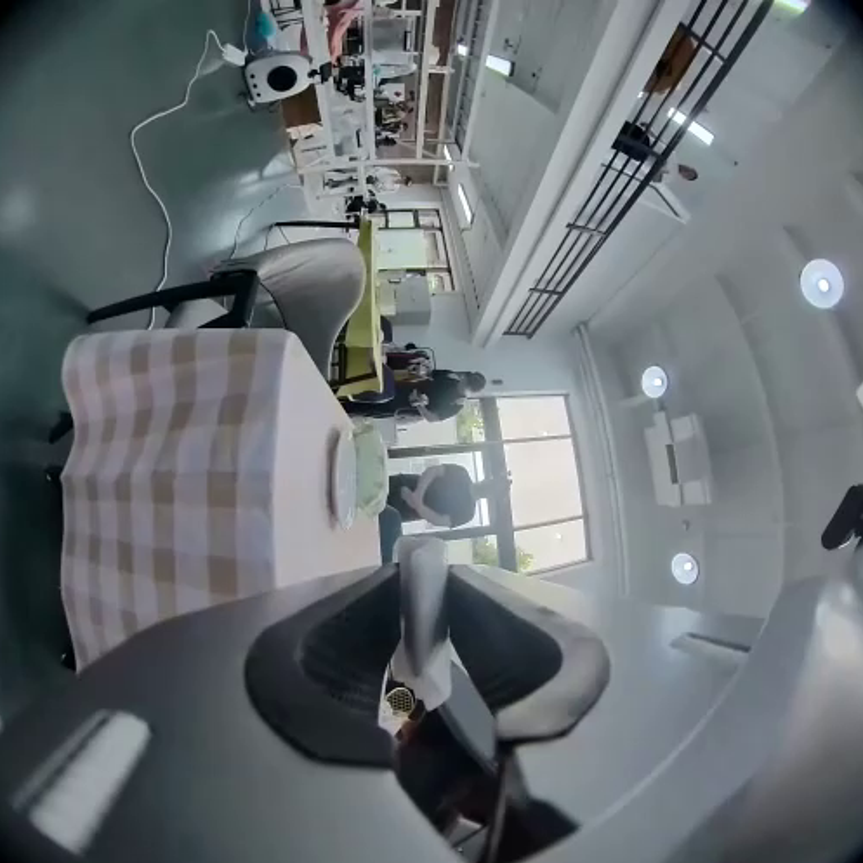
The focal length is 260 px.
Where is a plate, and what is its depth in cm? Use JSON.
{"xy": [342, 461], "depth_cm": 37.9}
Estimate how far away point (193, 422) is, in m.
0.191
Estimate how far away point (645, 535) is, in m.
3.687
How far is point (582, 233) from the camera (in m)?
2.562
